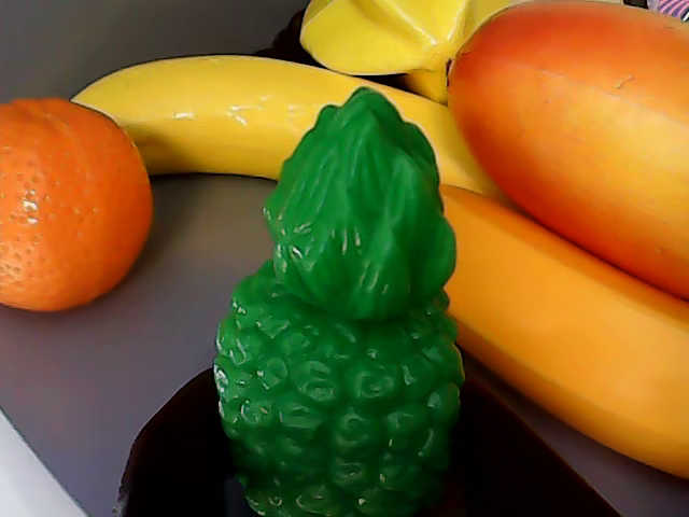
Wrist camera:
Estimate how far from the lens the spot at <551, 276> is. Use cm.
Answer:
Approximately 15.5 centimeters
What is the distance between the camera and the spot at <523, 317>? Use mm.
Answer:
Approximately 154 millimeters
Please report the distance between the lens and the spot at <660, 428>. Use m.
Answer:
Approximately 0.139 meters
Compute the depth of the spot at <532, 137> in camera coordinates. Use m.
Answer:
Approximately 0.155 meters
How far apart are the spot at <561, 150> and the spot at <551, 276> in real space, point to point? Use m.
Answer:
Approximately 0.028 meters
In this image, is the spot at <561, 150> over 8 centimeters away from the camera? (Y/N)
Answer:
Y
